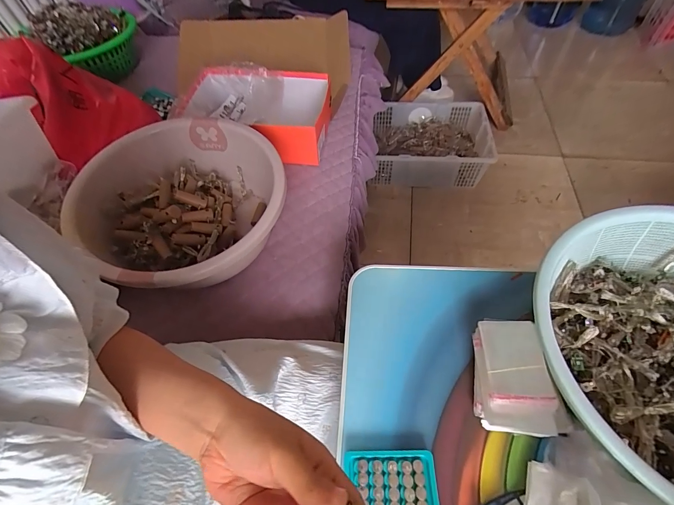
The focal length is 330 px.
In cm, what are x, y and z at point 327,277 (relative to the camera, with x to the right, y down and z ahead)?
(-1.8, 4.6, 59.8)

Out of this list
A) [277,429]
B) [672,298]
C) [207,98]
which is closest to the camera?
[277,429]

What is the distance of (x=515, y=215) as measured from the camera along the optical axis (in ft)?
3.718

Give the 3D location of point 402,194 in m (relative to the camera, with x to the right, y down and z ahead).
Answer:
(0.247, -0.220, 1.241)

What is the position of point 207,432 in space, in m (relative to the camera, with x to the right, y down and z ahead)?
(-0.089, 0.125, 0.227)

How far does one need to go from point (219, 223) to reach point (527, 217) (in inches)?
40.04

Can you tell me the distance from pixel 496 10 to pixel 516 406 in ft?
3.367

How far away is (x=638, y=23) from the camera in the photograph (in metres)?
1.411

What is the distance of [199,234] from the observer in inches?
21.82

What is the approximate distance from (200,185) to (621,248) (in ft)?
2.150

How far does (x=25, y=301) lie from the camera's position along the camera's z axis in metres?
0.213

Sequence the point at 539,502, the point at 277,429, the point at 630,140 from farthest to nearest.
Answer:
the point at 630,140, the point at 539,502, the point at 277,429

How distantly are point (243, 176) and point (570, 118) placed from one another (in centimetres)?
141.4

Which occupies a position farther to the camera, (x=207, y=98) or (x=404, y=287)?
(x=207, y=98)

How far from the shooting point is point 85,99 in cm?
64.7

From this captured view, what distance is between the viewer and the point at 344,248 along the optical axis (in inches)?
25.36

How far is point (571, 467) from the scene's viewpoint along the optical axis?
0.325 meters

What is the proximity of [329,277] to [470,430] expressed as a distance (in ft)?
1.058

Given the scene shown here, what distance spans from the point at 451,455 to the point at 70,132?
84.1cm

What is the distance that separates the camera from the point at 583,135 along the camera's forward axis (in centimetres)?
136.1

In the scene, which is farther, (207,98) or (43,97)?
(207,98)

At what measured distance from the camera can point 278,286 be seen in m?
0.572

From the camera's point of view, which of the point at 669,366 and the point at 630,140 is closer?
the point at 669,366
